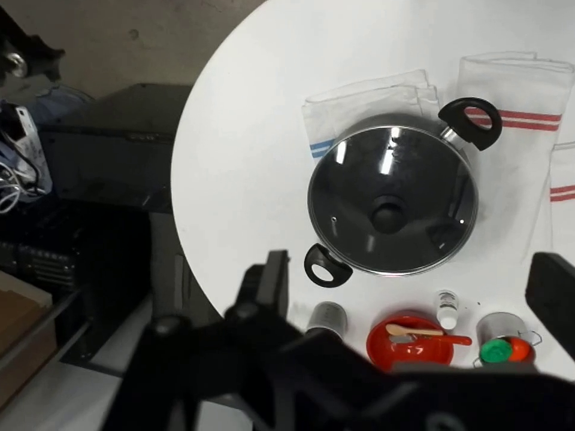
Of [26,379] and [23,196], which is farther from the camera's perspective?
[23,196]

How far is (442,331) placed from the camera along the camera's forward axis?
0.808 m

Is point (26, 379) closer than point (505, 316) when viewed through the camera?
No

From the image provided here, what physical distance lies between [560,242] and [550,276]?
2.232ft

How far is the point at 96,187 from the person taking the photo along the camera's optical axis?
4.349ft

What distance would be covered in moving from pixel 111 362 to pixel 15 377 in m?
0.300

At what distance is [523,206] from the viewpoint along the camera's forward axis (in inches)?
27.40

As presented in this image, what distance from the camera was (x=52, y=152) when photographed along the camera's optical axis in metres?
1.321

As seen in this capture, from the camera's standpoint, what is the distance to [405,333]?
861 mm

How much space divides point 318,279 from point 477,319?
34.4 cm

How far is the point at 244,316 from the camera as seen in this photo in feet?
0.371

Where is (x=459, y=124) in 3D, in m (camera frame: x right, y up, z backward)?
(0.225, 0.119, -0.558)

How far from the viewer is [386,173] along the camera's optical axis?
0.622m

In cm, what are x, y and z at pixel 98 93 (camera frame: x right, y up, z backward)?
(-73.1, 47.5, -178.4)

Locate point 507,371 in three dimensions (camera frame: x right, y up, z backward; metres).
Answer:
(0.050, -0.035, -0.096)

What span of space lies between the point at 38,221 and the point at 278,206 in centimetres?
103.8

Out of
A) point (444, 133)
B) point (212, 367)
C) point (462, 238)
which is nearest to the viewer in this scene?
point (212, 367)

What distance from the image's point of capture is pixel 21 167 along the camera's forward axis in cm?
151.0

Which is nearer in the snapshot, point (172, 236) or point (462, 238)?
point (462, 238)

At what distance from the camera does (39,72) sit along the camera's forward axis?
449 mm

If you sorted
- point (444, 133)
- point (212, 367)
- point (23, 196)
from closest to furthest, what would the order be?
point (212, 367) < point (444, 133) < point (23, 196)

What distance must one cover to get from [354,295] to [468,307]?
22.0cm

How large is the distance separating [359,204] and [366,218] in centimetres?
2.5
